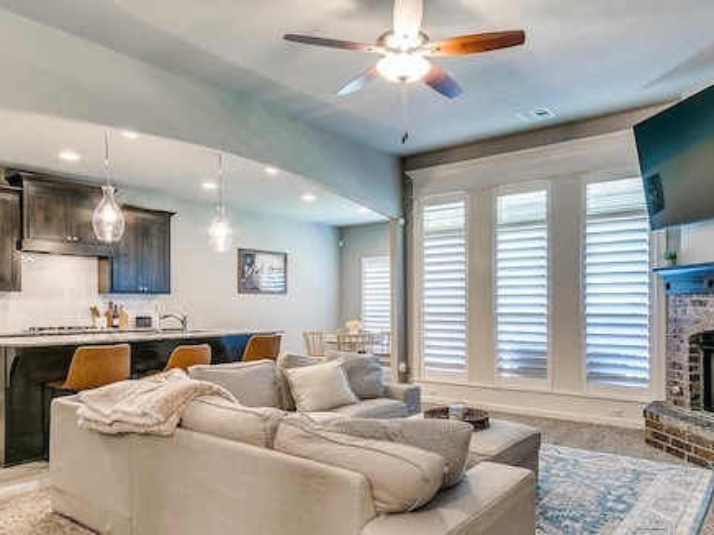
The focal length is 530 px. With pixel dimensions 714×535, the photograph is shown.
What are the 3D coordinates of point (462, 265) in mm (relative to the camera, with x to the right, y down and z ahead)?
(1245, -7, 6331)

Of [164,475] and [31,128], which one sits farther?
[31,128]

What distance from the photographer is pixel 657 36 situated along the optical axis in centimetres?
377

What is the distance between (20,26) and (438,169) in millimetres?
4428

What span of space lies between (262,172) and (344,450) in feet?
15.4

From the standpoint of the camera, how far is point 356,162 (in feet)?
19.7

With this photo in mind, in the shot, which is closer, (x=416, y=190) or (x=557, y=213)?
(x=557, y=213)

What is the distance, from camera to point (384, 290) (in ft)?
31.9

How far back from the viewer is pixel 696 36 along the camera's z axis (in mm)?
3790

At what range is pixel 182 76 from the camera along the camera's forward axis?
162 inches

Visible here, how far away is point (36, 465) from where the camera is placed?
13.1ft

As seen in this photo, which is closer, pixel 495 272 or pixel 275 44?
pixel 275 44

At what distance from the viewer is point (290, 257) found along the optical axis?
30.6 feet

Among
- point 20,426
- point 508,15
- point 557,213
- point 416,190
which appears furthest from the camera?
point 416,190

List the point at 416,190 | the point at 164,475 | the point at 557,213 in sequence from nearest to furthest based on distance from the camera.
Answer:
the point at 164,475
the point at 557,213
the point at 416,190

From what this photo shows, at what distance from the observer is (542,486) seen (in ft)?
11.3

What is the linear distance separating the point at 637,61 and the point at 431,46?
2.15 meters

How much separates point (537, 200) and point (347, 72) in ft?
9.00

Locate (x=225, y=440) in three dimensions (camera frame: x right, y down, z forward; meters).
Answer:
(-0.55, 0.72, 2.15)

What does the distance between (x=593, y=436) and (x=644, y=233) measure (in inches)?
78.4

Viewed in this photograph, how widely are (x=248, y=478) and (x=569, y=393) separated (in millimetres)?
4410

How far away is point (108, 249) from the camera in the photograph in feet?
21.7

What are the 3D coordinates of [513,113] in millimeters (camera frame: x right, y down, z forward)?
(1496, -1463, 5238)
